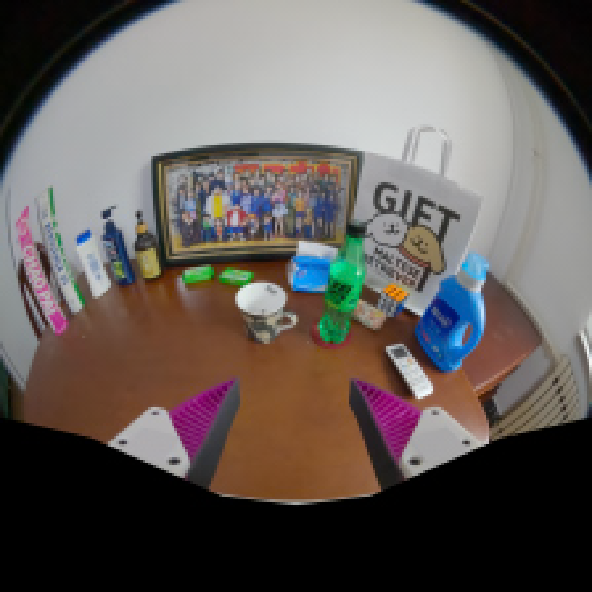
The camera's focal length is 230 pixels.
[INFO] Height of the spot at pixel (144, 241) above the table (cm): 13
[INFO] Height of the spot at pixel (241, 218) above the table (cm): 13
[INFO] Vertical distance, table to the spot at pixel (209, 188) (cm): 23
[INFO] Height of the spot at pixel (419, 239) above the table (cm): 19
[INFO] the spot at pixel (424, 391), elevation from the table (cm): 2
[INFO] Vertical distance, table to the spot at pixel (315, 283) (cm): 3
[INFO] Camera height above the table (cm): 37
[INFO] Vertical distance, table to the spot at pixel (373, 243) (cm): 13
